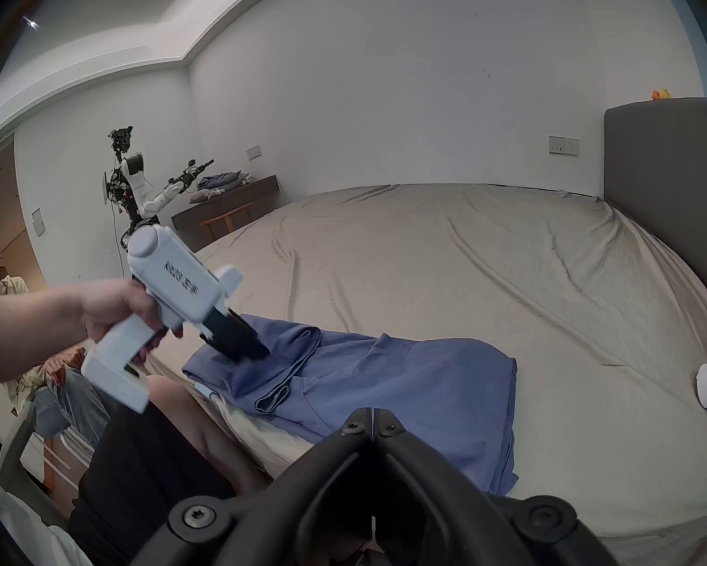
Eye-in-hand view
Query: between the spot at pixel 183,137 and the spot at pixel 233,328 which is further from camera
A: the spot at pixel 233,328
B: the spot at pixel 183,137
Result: B
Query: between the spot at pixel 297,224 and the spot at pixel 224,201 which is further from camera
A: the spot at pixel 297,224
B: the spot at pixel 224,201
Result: B
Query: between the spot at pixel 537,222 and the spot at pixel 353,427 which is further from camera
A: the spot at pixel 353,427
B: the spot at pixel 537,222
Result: B
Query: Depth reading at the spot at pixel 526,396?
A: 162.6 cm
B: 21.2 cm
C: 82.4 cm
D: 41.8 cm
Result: B
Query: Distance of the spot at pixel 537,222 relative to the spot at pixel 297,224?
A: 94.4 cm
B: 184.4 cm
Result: A
